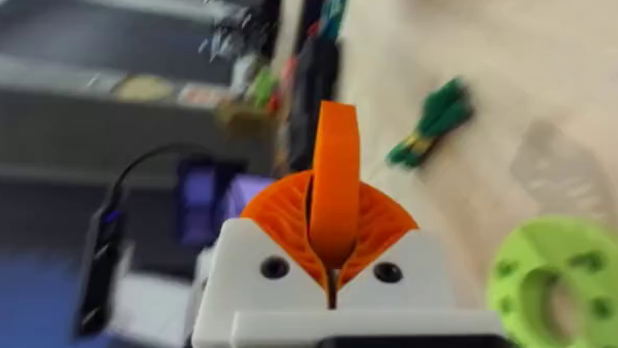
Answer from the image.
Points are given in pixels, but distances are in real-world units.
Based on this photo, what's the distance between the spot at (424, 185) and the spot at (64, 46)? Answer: roughly 3.27 m
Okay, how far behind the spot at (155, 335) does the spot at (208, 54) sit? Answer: roughly 2.81 m
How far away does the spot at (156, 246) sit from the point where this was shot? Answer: roughly 2.46 m
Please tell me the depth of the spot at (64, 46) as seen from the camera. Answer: roughly 2.83 m
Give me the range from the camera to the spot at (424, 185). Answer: roughly 0.35 m
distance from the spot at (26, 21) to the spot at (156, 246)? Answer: roughly 2.03 m
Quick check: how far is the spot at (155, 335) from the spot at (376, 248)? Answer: roughly 0.31 m
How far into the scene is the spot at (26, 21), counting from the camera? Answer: roughly 2.90 m
